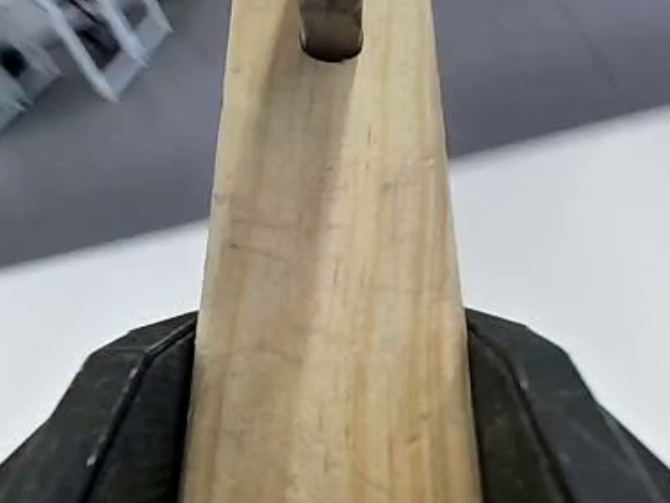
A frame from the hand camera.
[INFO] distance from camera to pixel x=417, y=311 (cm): 8.1
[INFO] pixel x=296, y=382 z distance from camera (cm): 7.6
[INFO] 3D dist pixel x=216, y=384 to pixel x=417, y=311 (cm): 3.2
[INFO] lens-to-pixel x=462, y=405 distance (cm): 7.3
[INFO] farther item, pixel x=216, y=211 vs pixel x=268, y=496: pixel x=216, y=211
